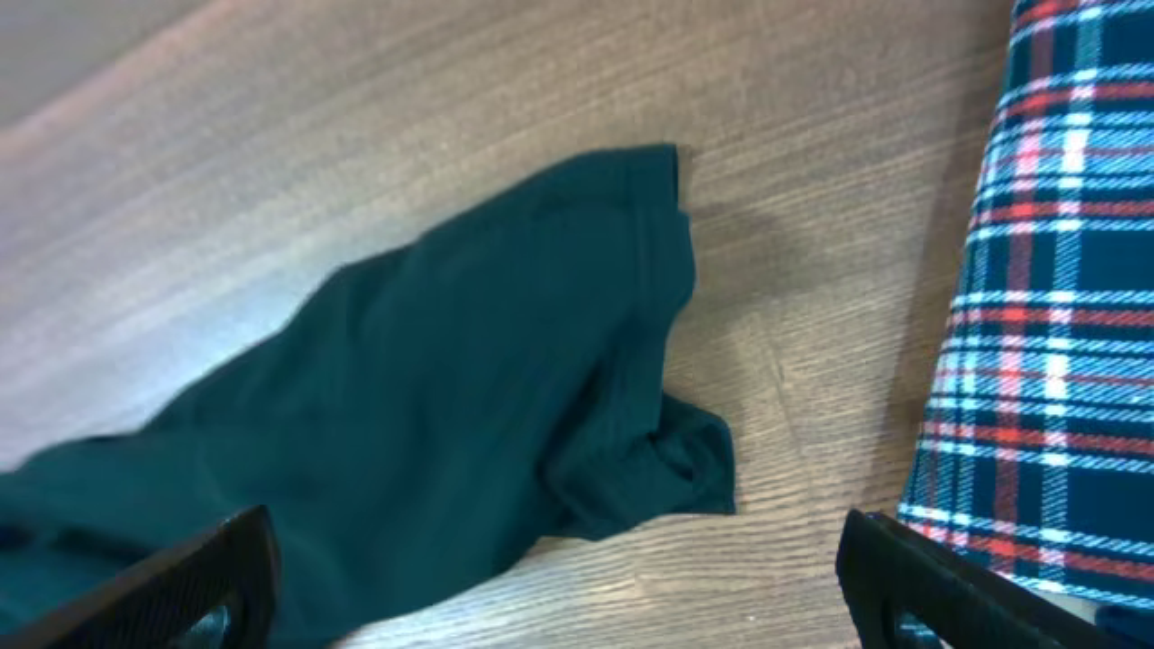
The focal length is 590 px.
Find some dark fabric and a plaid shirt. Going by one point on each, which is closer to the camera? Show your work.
Dark fabric: at (446, 424), depth ≈ 25.2 cm
Plaid shirt: at (1032, 478), depth ≈ 17.8 cm
Compare the depths: 17.8 < 25.2
Closer: plaid shirt
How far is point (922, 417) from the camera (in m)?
0.217
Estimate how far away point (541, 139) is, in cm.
27.3
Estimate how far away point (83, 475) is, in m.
0.317
